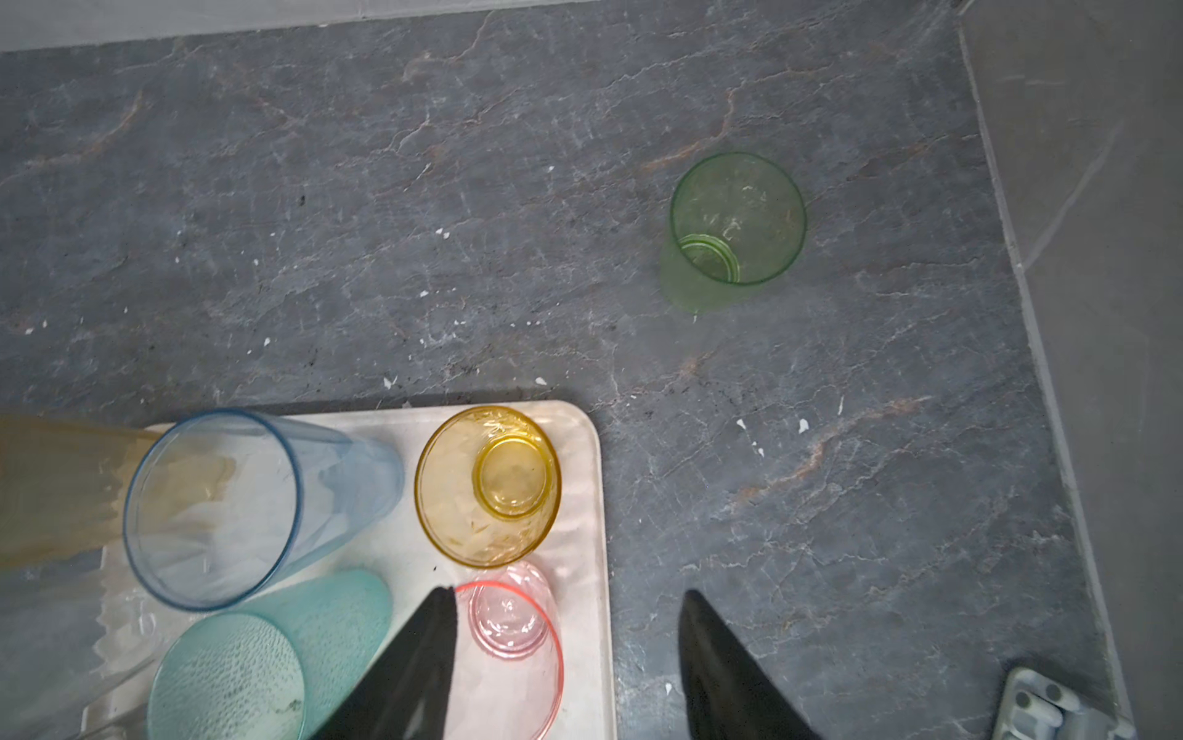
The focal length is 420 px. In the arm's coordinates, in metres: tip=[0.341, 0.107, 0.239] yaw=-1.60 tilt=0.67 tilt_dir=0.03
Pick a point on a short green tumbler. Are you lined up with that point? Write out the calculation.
Short green tumbler: at (737, 258)
Spot straight below the gripper: (574, 504)
Gap right in the picture ≈ 0.134 m
Gap up in the picture ≈ 0.180 m
Picture right, in the arm's axes = (cos(yaw), sin(yaw)) = (cos(-1.60), sin(-1.60)) = (-0.029, -1.000)
Picture up, in the arm's axes = (-sin(yaw), cos(yaw)) = (1.000, -0.029)
Move = gap right * picture right + gap up * picture up = 0.134 * (-0.029, -1.000) + 0.180 * (1.000, -0.029) = (0.176, -0.139) m
Target = tip + move = (0.341, 0.107) + (0.176, -0.139) = (0.517, -0.032) m
Distance to move = sqrt(0.176^2 + (-0.139)^2) = 0.224 m
Lined up (within 0.02 m)? 0.224 >= 0.02, so no
